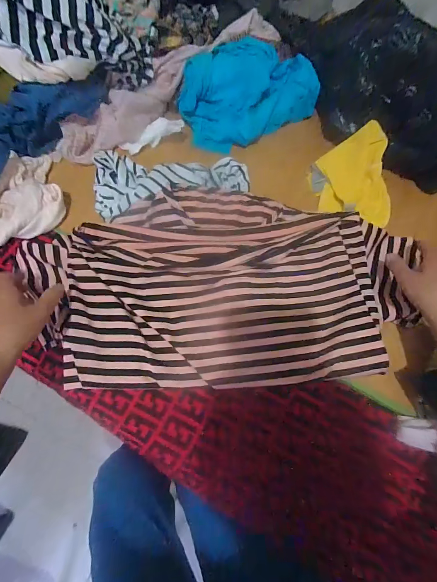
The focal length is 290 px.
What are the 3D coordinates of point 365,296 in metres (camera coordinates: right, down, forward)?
(0.228, 0.009, 0.445)

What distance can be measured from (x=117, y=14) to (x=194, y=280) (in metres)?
0.452

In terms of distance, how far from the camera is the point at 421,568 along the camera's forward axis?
0.365m

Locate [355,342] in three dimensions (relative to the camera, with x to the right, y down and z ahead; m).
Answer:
(0.197, 0.074, 0.411)

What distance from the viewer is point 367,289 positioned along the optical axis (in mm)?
451

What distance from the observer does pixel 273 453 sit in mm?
399

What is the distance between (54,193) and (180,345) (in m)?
0.324

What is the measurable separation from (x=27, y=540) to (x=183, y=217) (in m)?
1.025

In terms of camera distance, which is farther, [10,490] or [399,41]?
[10,490]

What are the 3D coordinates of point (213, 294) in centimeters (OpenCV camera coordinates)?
(-0.8, 0.5, 43.0)

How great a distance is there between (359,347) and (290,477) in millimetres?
207

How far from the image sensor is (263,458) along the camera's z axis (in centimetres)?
39.8

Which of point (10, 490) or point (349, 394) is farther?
point (10, 490)

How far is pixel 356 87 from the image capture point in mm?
516

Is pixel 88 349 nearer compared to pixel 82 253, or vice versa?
pixel 88 349

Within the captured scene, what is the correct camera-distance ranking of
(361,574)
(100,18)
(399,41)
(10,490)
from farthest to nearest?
1. (10,490)
2. (399,41)
3. (100,18)
4. (361,574)

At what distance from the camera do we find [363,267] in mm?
462

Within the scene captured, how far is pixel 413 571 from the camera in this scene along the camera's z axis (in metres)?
0.364

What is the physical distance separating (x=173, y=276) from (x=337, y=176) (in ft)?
1.139

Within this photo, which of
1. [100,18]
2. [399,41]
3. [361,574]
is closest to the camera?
[361,574]

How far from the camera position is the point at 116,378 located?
39.3 cm

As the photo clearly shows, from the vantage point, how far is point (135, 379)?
395mm

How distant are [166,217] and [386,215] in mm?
384
